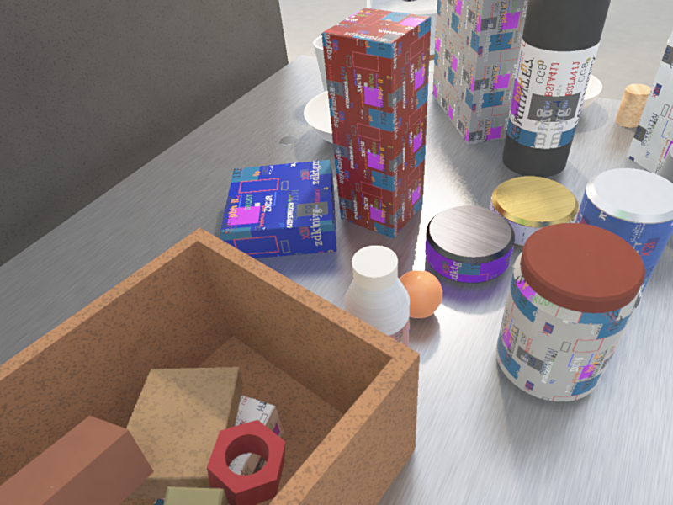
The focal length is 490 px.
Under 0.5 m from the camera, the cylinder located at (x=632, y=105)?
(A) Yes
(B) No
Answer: (B)
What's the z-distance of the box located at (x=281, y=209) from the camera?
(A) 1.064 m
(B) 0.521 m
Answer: (B)
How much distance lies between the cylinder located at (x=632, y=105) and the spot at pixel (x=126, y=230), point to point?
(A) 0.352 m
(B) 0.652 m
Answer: (B)
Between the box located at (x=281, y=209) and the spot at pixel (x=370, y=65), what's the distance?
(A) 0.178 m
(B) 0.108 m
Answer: (A)
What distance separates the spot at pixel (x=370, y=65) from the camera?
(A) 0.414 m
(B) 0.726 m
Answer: (A)
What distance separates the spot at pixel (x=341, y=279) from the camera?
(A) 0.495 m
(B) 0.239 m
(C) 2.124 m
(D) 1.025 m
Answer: (A)
